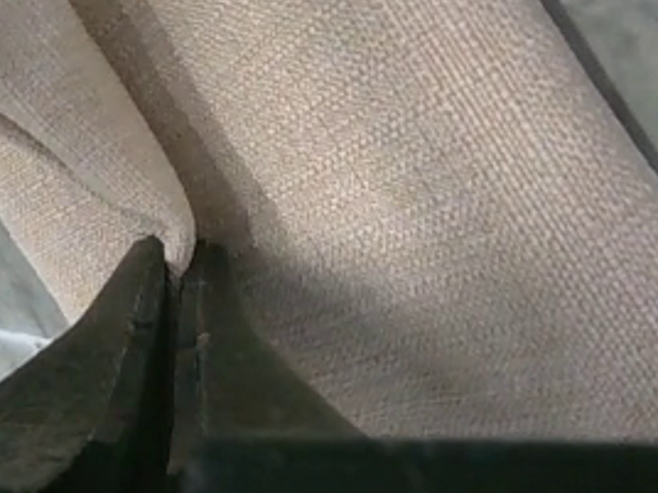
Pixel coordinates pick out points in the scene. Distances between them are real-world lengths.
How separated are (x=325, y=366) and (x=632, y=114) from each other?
0.055m

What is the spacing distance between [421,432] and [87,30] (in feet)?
0.246

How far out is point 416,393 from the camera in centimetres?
13.8

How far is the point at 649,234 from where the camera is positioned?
0.115 meters

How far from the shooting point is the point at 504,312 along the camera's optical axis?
12.4 cm

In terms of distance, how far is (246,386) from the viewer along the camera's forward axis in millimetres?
91

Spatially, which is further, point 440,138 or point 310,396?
point 440,138

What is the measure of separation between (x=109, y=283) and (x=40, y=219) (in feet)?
0.134

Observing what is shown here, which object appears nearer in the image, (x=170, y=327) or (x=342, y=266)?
(x=170, y=327)

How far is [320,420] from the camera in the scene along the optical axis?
84 millimetres

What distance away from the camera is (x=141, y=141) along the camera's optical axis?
0.453 ft

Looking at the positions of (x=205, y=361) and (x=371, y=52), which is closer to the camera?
(x=205, y=361)

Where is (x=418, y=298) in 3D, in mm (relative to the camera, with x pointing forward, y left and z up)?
(129, -11, -6)

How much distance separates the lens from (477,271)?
123mm

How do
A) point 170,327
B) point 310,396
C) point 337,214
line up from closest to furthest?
point 310,396, point 170,327, point 337,214

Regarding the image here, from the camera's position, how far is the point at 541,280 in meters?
0.119

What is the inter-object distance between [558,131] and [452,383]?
0.039 m

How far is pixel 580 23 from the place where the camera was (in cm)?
11.7

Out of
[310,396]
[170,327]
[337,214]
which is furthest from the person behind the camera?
[337,214]

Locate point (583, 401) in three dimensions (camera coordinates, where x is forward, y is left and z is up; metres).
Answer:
(0.125, -0.031, -0.019)

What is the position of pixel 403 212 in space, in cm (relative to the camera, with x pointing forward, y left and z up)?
(12.5, -0.9, 0.5)

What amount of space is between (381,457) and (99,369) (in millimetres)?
64

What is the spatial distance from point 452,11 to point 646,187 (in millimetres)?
30
